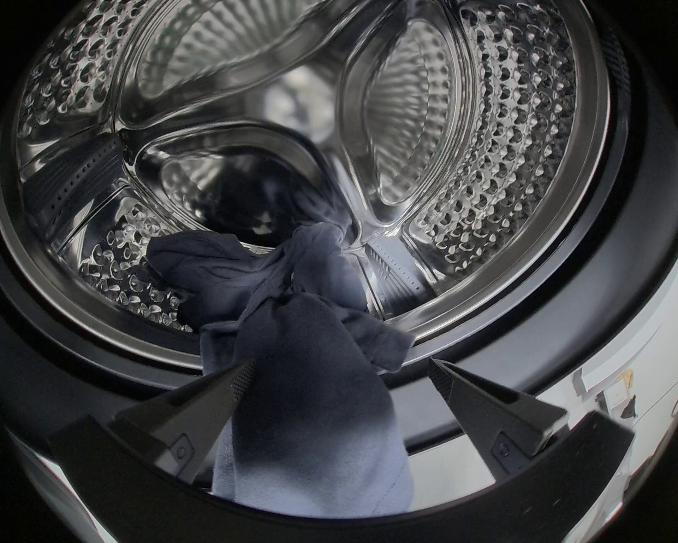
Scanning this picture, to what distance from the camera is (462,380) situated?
6.3 centimetres

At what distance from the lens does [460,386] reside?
6.3cm

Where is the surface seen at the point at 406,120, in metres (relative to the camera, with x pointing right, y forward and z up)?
(0.097, 0.208, 0.215)

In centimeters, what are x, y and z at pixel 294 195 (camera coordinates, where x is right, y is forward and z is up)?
(-6.6, 25.9, 11.2)

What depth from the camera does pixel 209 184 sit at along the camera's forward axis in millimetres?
213

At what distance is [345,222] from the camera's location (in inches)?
11.92

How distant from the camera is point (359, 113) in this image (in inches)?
6.78

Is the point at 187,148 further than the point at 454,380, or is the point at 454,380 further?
the point at 187,148

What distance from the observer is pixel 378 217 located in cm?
31.3

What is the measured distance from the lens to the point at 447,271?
0.768 feet

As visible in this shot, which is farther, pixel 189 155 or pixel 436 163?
pixel 436 163

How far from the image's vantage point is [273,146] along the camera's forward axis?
0.192 m

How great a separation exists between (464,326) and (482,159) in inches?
9.85

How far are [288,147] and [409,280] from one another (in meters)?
0.230

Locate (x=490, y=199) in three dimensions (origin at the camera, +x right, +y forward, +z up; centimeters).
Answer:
(20.6, 19.6, 9.7)

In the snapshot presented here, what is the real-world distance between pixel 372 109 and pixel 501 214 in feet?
0.684

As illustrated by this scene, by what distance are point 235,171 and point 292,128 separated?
0.098 metres

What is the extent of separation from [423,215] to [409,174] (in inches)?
2.92

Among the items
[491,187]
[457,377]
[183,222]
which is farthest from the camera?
[183,222]

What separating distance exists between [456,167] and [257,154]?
0.300 meters

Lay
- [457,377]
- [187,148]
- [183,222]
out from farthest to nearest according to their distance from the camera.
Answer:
[183,222] → [187,148] → [457,377]

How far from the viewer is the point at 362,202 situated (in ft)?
0.915

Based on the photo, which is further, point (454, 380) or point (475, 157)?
point (475, 157)
